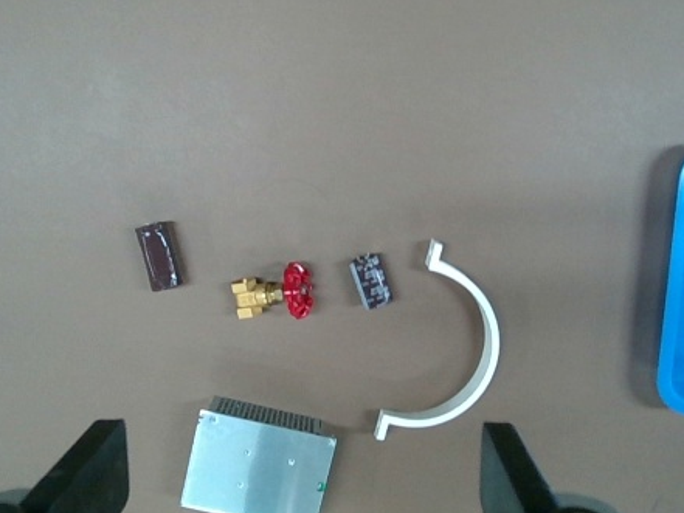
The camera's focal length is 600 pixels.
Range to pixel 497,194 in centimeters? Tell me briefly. 57.7 cm from the camera.
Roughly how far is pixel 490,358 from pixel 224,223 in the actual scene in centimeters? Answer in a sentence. The distance is about 28.5 cm.
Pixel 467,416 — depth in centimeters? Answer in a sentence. The camera is 61.0 cm from pixel 467,416.
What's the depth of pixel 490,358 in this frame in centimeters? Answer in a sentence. That's 57.7 cm.
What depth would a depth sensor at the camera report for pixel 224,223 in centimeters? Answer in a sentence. I'd say 57.3 cm.
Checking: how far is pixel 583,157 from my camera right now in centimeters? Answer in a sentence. The depth is 57.4 cm.
